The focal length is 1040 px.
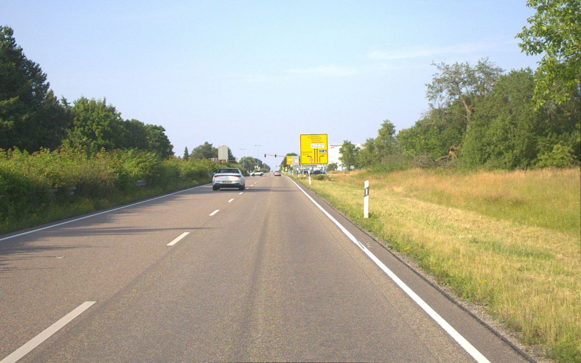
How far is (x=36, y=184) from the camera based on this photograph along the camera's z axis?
26.8 metres

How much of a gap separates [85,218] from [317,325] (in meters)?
20.2

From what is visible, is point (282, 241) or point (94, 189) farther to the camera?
point (94, 189)

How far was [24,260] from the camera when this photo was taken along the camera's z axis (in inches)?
652

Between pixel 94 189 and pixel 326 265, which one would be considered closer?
pixel 326 265

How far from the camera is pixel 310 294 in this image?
12.3 metres

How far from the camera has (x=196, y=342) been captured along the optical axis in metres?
8.99

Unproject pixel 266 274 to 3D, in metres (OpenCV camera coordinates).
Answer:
(-0.32, 1.36, 14.68)

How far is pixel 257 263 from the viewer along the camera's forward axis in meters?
16.3

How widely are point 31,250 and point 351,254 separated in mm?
5786

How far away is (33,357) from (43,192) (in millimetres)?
20910

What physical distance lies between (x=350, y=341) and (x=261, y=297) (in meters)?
3.02

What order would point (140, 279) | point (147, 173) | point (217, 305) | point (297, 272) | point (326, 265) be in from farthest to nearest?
1. point (147, 173)
2. point (326, 265)
3. point (297, 272)
4. point (140, 279)
5. point (217, 305)

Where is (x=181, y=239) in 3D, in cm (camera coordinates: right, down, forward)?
(-221, 126, 2134)

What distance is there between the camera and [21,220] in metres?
25.3

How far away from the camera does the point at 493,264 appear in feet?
50.0

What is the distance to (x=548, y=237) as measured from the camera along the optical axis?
72.9ft

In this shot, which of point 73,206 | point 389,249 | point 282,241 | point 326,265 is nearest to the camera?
point 326,265

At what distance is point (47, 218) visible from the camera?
2647 cm

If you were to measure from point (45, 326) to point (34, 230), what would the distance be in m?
15.0

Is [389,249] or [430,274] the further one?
[389,249]

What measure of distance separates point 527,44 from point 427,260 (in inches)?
491

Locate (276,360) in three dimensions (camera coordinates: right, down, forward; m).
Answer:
(-0.10, 1.44, 8.20)
